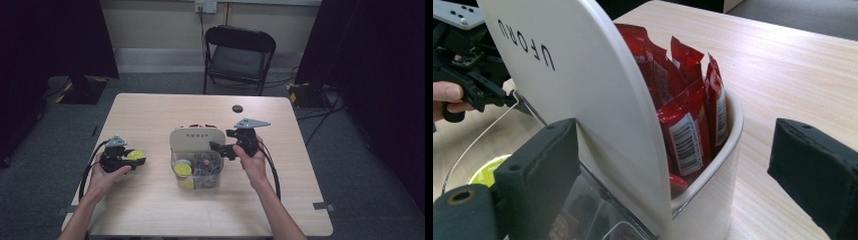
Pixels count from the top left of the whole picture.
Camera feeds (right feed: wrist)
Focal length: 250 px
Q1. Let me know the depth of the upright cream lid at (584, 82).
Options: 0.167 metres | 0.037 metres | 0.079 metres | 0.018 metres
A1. 0.079 metres

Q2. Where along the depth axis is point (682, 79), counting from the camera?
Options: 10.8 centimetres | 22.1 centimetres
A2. 10.8 centimetres

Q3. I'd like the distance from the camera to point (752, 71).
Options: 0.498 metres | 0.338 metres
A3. 0.338 metres

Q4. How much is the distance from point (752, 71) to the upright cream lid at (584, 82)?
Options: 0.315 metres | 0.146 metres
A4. 0.315 metres

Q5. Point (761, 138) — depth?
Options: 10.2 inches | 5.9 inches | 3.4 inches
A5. 10.2 inches

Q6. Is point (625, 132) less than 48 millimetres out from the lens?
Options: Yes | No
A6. No

